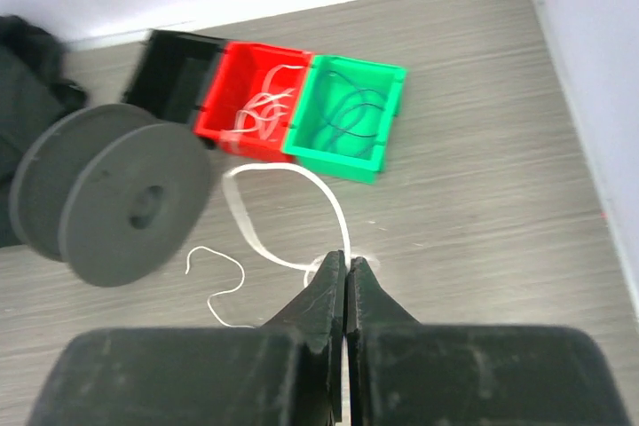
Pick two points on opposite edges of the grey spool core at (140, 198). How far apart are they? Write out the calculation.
True size ~ 18.9 cm
Endpoints: (72, 267), (199, 141)
Size in pixels = sqrt((199 - 72)**2 + (267 - 141)**2) = 179 px
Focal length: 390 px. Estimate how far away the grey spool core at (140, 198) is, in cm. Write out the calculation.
Depth = focal length * true size / size in pixels = 390 * 18.9 / 179 = 41.2 cm
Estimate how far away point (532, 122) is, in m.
0.532
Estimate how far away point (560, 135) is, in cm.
52.4
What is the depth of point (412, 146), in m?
0.537
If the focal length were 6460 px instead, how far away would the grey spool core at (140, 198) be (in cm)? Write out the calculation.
Depth = focal length * true size / size in pixels = 6460 * 18.9 / 179 = 682.1 cm
